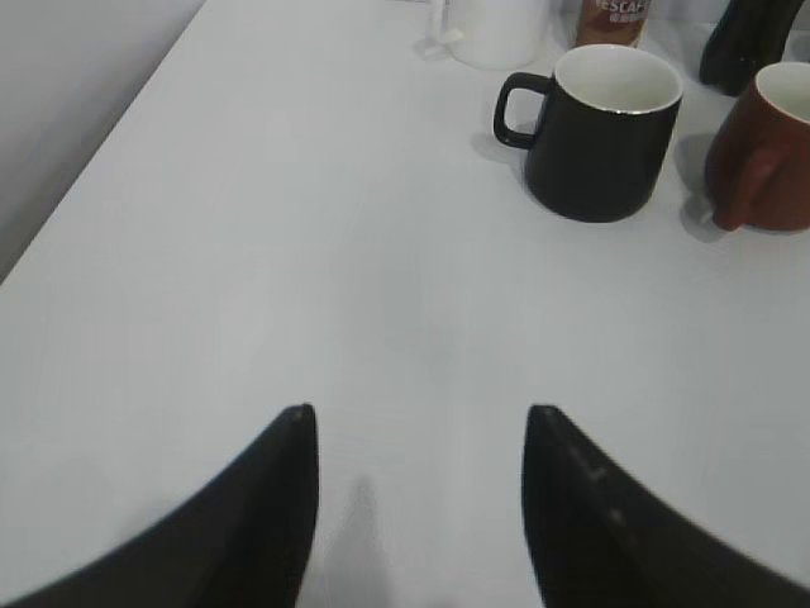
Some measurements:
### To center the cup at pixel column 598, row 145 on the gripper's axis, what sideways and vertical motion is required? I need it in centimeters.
right: 11.5, then up: 1.4

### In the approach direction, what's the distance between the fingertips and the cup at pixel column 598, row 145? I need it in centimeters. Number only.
29.1

